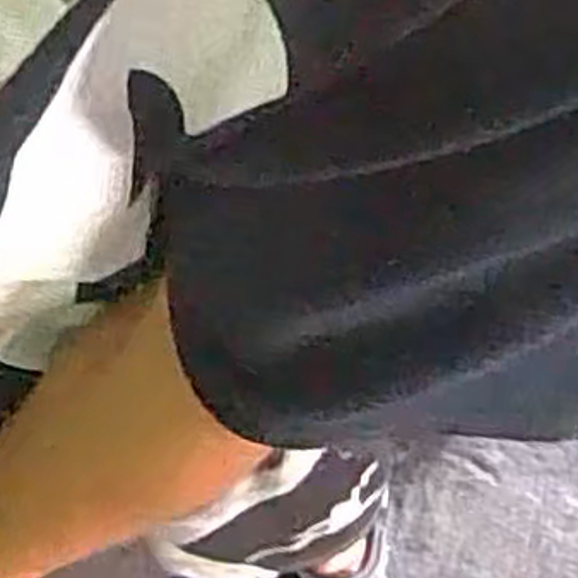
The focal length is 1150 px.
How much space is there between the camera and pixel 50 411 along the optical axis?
1.387 feet

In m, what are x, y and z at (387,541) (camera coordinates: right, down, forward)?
(0.101, 0.262, 1.209)

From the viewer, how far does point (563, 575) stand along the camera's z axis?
4.055 ft

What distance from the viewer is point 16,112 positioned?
0.211 m

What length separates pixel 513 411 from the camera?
352 millimetres

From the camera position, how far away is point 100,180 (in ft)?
0.892

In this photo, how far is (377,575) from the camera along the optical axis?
1.187m

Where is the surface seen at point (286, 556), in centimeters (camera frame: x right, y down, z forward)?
(-0.2, 18.7, 81.1)

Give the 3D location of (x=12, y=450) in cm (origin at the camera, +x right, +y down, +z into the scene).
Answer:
(-10.7, 6.2, 43.8)

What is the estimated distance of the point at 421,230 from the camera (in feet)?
0.801

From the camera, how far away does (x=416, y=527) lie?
1241 mm

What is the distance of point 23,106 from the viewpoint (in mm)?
209
